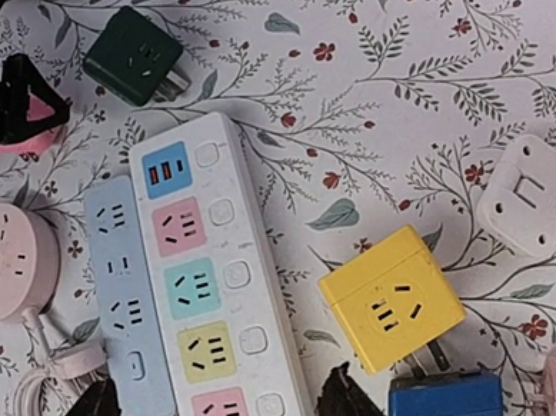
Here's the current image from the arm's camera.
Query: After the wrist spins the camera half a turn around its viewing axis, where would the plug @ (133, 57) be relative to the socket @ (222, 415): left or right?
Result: Right.
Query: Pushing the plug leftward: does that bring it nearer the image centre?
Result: No.
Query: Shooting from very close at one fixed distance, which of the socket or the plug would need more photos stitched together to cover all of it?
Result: The plug.
